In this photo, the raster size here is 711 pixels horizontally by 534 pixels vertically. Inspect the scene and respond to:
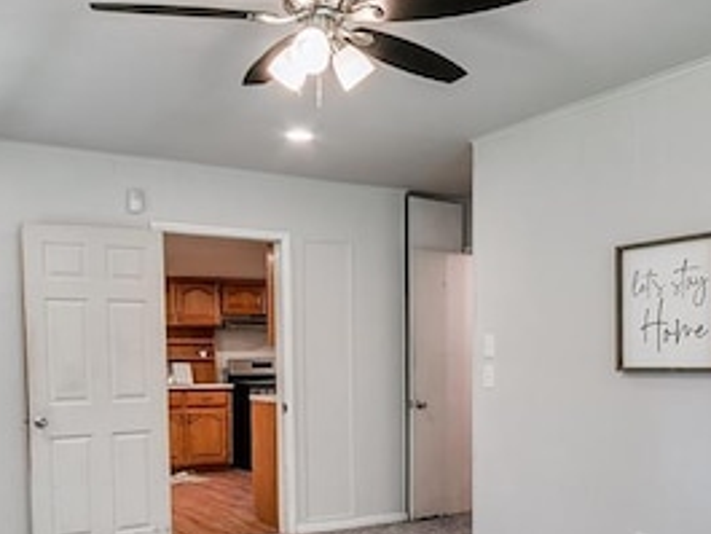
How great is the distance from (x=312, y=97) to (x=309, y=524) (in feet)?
9.57

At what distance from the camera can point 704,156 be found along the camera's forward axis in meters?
3.53

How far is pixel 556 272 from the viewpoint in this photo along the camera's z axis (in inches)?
165

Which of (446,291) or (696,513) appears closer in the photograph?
(696,513)

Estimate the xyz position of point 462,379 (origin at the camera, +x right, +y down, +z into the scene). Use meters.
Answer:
(0.82, 0.87, 6.32)

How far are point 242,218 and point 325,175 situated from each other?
634 mm

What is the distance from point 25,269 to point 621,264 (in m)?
3.16

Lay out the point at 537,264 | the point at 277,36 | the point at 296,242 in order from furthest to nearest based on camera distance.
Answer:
1. the point at 296,242
2. the point at 537,264
3. the point at 277,36

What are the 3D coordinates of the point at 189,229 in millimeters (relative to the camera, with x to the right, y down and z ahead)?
(-1038, -210, 5387)

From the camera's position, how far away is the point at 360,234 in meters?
6.00

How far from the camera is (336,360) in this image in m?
5.80

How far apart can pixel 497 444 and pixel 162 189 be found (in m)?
2.56

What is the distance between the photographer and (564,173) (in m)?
4.19

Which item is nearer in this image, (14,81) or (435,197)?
(14,81)

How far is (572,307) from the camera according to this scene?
4.08 metres

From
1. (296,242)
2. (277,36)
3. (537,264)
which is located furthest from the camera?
(296,242)

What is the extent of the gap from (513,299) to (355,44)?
2053mm

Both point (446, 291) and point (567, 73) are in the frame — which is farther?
point (446, 291)

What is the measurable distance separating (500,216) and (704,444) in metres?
1.67

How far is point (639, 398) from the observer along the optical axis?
145 inches

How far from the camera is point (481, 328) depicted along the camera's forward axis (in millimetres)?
4635

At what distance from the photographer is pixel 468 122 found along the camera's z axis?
4428 millimetres

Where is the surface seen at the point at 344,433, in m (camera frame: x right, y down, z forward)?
(-0.07, 1.18, 5.79)
